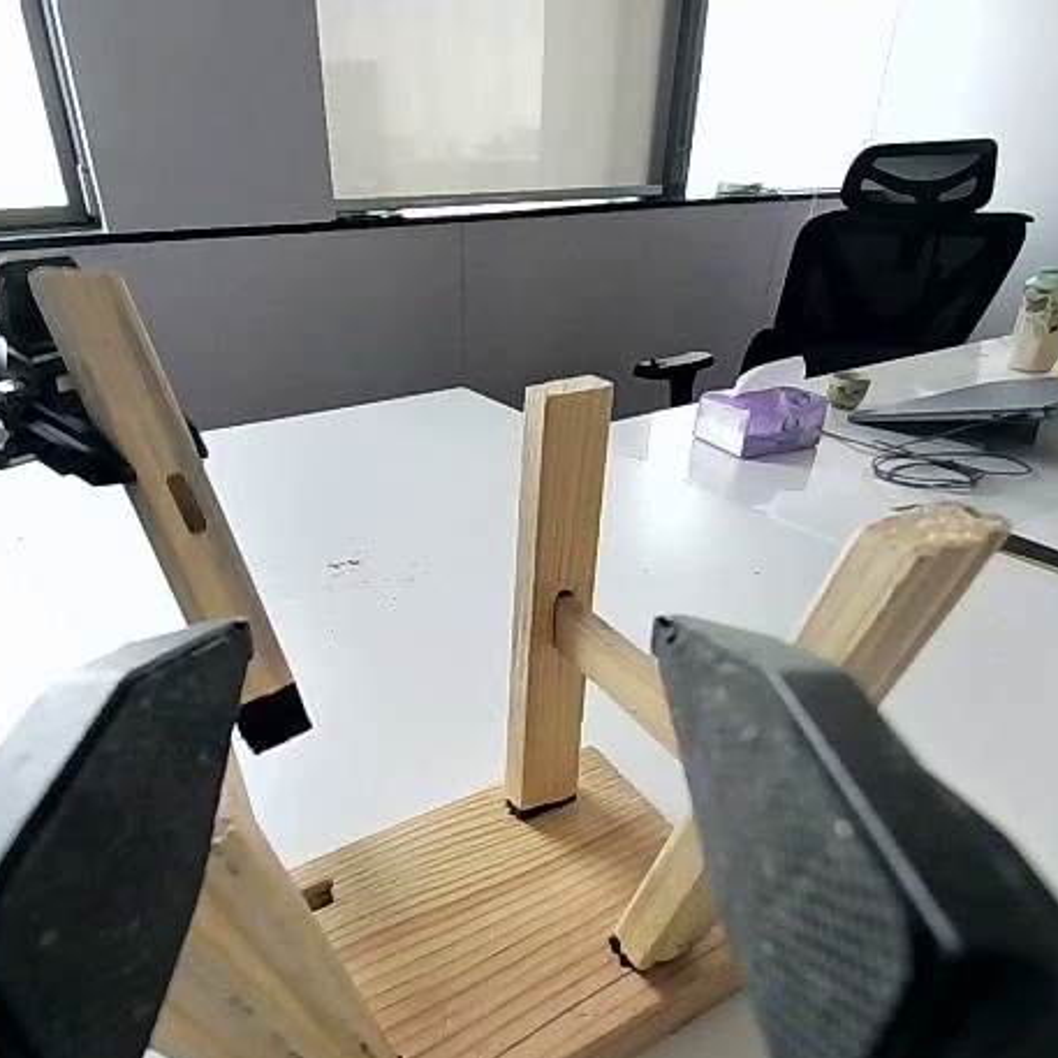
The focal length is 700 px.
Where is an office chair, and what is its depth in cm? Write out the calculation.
Position in the image: (899, 244)
Opposite edges: (812, 221), (976, 326)
Size in pixels = √((976 − 812)² + (326 − 221)²) = 195 px
Actual size ≈ 43.2 cm
Distance from the camera = focal length × actual size / size in pixels = 700 × 43.2 / 195 = 155.1 cm
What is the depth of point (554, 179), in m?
1.741
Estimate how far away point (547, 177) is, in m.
1.732
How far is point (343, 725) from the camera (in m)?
0.456
